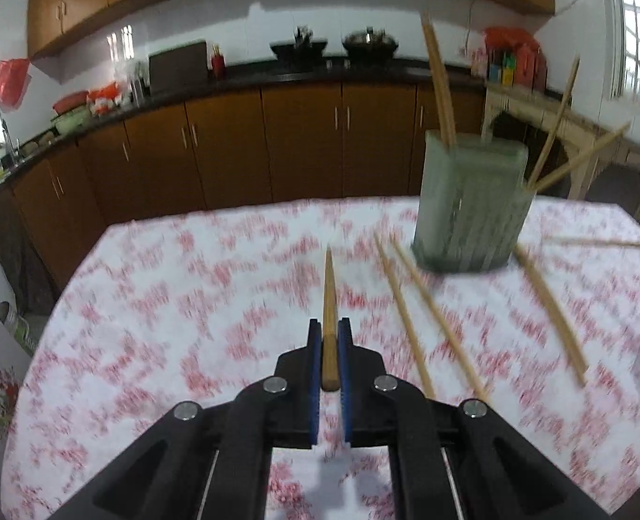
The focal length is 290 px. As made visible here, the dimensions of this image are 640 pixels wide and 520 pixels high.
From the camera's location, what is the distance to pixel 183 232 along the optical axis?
0.399 metres

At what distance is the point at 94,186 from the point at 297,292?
1.754 meters

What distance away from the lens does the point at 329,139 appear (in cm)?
135.9

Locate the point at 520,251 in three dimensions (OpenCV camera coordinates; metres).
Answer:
(0.279, -0.011, 0.336)

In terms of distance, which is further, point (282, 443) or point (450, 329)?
point (450, 329)

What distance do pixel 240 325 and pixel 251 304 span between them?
0.028 m

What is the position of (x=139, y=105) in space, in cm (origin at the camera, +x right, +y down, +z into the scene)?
(-96.2, -80.6, 114.9)

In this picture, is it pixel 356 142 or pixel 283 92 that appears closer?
pixel 283 92

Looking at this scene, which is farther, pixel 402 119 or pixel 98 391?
pixel 402 119

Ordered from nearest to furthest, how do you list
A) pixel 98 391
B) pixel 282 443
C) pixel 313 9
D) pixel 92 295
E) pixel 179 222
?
pixel 282 443 → pixel 98 391 → pixel 92 295 → pixel 179 222 → pixel 313 9

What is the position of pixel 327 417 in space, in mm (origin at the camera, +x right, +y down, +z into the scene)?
(5, 120, 198)

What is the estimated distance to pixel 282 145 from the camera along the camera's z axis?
1.354 m

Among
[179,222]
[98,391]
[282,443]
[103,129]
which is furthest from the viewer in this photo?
[103,129]

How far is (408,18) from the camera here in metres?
1.344

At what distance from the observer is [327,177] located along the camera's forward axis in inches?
59.04

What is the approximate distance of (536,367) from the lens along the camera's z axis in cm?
20.7

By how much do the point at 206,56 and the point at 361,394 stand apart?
2.008 m

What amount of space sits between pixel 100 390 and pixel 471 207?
1.350 feet

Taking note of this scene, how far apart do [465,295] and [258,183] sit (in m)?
1.359

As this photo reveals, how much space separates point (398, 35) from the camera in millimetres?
1423

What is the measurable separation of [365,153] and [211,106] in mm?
815

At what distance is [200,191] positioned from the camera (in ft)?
4.793

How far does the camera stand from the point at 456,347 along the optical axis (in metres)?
0.236
